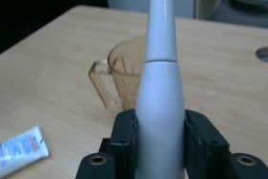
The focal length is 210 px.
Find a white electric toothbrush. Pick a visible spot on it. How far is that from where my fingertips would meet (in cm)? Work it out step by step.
Where the fingertips would meet: at (157, 125), depth ≈ 11.2 cm
White electric toothbrush: at (158, 117), depth ≈ 8.9 cm
Forward = object depth − fingertip depth = 8.9 − 11.2 = -2.3 cm
Right of the fingertips ≈ -0.1 cm
Down from the fingertips ≈ -0.5 cm
Straight-line distance = √(forward² + right² + down²) = √((-2.3)² + (-0.1)² + (-0.5)²) = 2.4 cm
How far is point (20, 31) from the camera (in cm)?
123.0
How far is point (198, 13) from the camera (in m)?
1.388
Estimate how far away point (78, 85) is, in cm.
37.7
